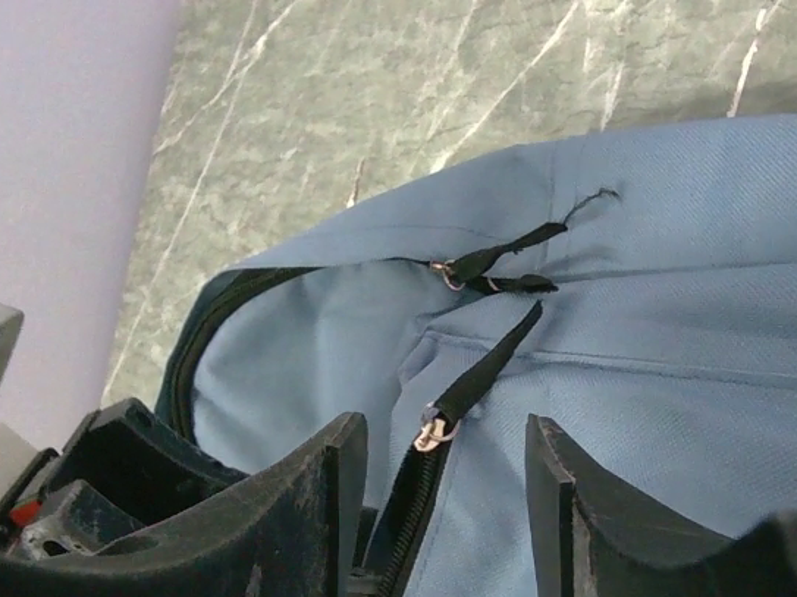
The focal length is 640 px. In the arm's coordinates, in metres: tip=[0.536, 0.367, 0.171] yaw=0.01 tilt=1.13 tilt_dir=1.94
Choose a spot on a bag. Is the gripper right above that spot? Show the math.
Bag: at (768, 294)
Going straight down, the gripper lands at: (675, 434)
Offset right in the image ≈ 0.057 m
Offset up in the image ≈ 0.038 m
Image right, in the arm's axes = (cos(yaw), sin(yaw)) = (cos(0.01), sin(0.01)) = (1.000, 0.010)
Image up, in the arm's axes = (-sin(yaw), cos(yaw)) = (-0.010, 1.000)
Move = offset right × image right + offset up × image up = 0.057 × (1.000, 0.010) + 0.038 × (-0.010, 1.000) = (0.057, 0.039) m
Target = tip + move = (0.536, 0.367) + (0.057, 0.039) = (0.593, 0.406) m
Distance to move = √(0.057² + 0.039²) = 0.069 m
Lined up (within 0.02 m)? 0.069 ≥ 0.02, so no
